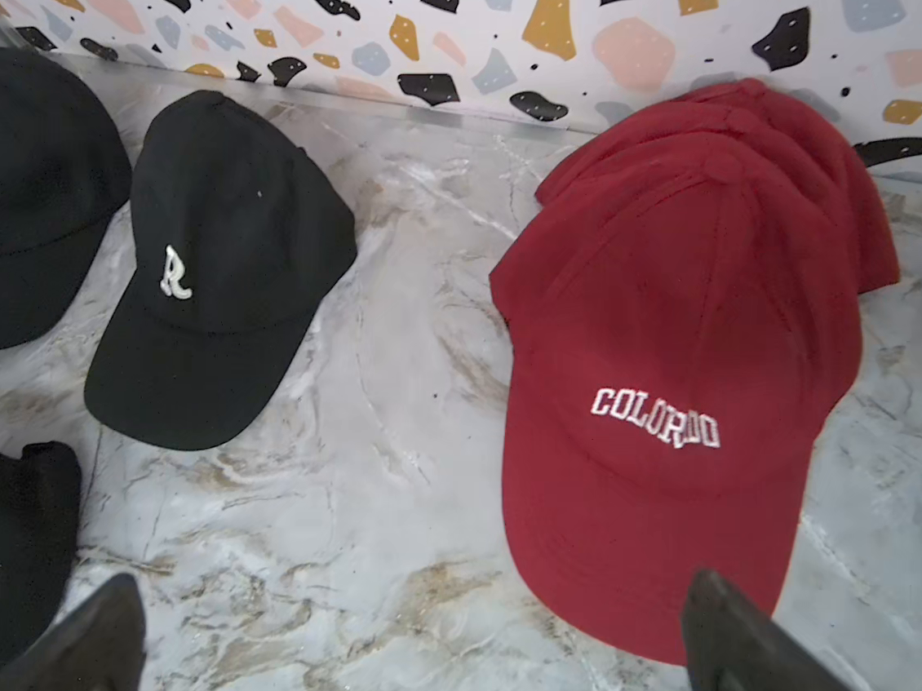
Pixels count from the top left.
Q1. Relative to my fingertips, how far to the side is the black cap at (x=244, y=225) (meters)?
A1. left by 0.12 m

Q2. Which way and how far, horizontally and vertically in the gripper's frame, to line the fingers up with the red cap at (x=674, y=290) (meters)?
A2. right by 0.13 m, down by 0.03 m

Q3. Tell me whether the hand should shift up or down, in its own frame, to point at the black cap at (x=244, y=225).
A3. down

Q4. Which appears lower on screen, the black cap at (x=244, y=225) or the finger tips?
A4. the finger tips

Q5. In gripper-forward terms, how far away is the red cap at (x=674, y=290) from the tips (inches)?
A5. about 7 in

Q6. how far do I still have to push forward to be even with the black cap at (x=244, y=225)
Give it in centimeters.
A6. about 29 cm

